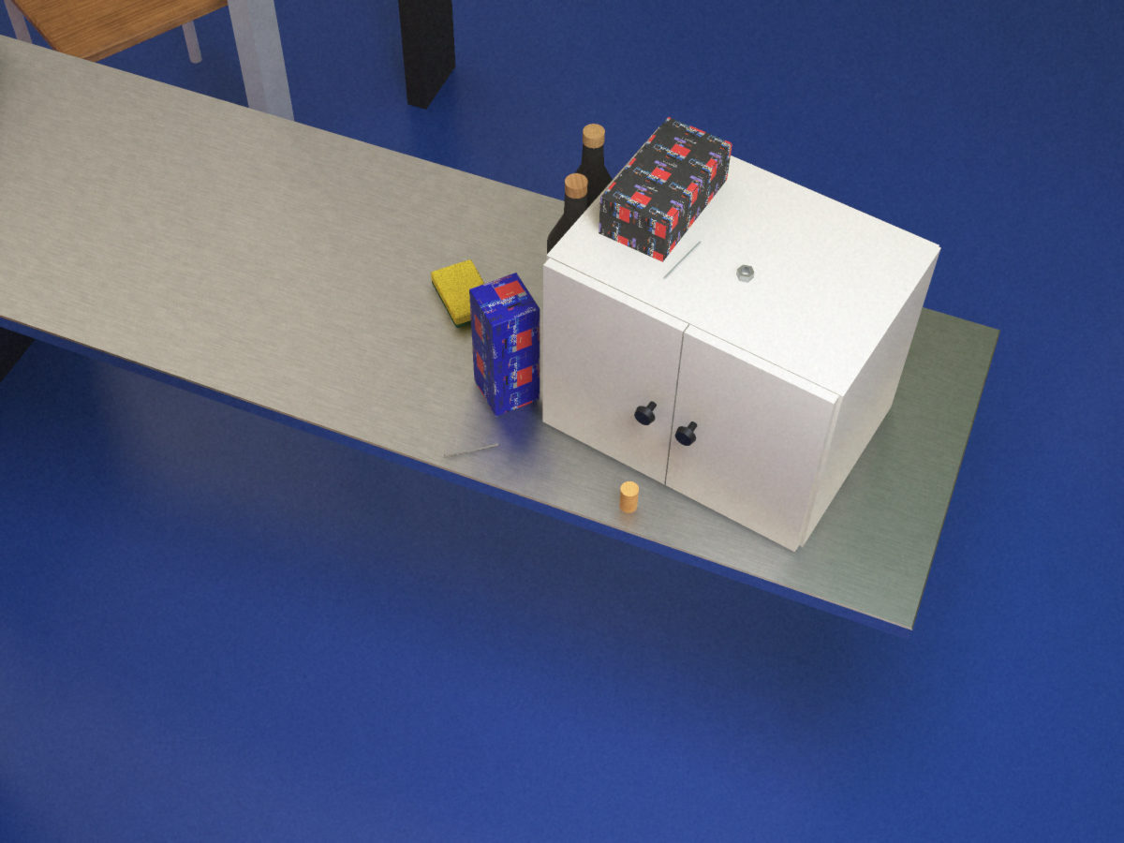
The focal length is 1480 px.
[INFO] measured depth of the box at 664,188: 6.0ft
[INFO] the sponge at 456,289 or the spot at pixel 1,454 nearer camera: the sponge at 456,289
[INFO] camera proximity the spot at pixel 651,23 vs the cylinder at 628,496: the cylinder at 628,496
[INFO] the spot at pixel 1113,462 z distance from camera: 9.6ft
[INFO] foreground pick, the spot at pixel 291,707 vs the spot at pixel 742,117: the spot at pixel 291,707
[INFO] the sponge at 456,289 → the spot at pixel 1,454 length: 4.0ft
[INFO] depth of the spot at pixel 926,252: 6.1ft
